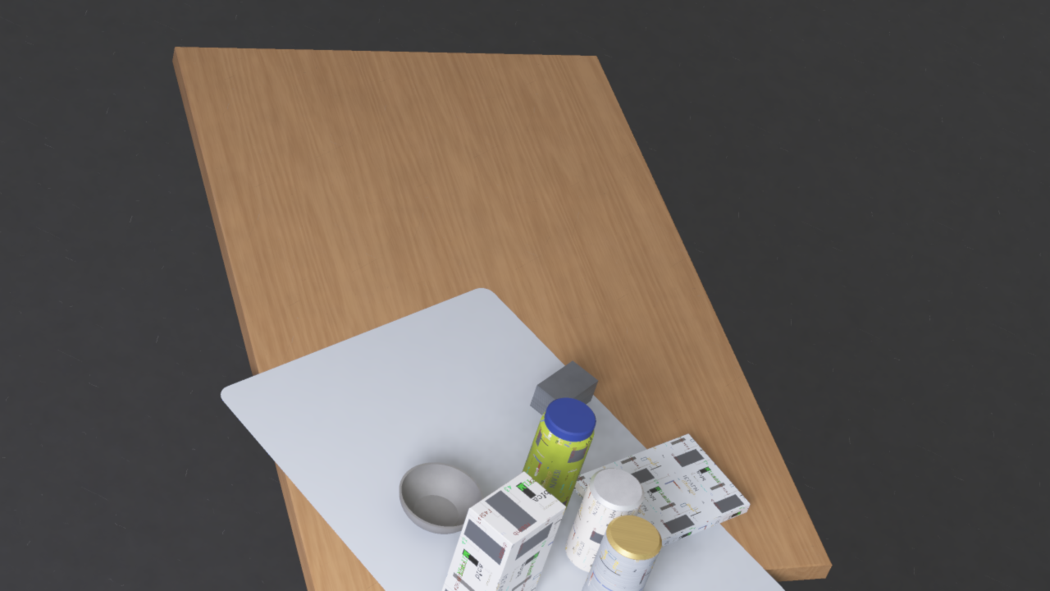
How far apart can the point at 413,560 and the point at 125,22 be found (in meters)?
2.387

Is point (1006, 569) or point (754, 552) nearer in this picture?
point (754, 552)

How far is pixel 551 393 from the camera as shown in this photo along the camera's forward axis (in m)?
2.753

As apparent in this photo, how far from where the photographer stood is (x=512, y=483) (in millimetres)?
2452

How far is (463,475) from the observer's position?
2.623 m

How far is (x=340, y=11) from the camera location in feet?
15.939

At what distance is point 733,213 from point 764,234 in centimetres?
8.2

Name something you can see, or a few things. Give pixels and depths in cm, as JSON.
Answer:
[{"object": "book", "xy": [678, 488], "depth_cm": 271.7}, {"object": "jar", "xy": [561, 446], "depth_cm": 255.7}]

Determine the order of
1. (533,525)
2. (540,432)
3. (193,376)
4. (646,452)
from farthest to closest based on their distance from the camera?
(193,376) > (646,452) > (540,432) > (533,525)

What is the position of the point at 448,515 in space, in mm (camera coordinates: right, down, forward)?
(-91, 261, 2609)

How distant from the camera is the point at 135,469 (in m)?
3.753

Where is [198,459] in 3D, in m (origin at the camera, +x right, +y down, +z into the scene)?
(-0.568, 0.284, 3.804)

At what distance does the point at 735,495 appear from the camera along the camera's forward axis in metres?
2.732

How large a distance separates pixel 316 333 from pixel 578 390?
342 millimetres

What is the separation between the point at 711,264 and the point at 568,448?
2.010 meters

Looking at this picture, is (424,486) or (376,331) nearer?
(424,486)

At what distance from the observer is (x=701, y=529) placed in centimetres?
269.2

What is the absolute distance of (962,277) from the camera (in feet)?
15.412
